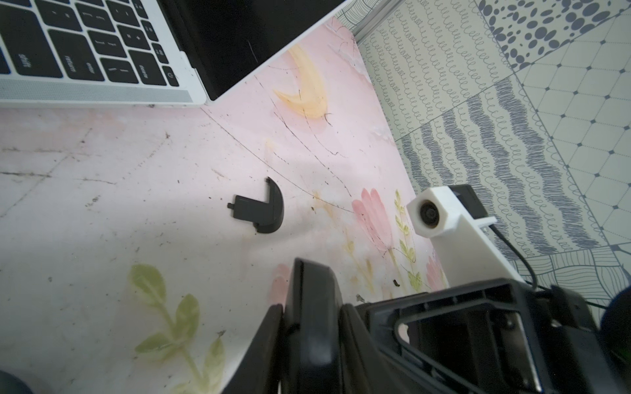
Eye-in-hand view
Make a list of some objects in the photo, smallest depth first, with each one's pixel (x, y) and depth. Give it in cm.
black plastic part: [257, 372]; 5.4 cm
silver laptop: [53, 53]; 12.8 cm
black plastic part: [465, 193]; 17.8 cm

